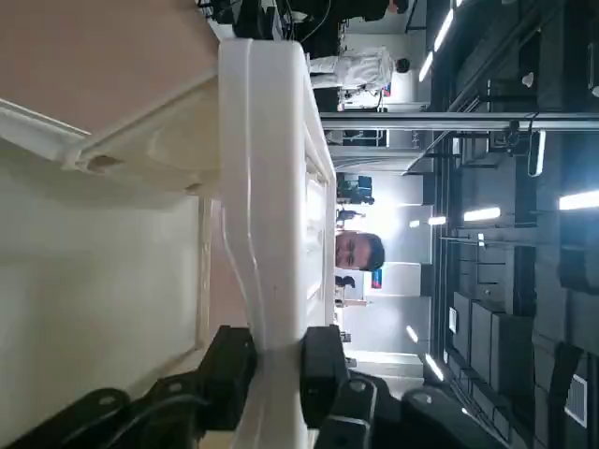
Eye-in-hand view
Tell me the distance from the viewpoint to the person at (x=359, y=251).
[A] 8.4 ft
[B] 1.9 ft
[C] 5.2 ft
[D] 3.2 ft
C
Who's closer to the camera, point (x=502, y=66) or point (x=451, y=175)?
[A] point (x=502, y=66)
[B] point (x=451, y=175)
A
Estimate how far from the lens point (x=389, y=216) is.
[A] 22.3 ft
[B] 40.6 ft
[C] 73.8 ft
A
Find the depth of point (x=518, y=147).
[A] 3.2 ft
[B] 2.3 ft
A
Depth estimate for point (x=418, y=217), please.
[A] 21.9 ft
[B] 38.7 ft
A
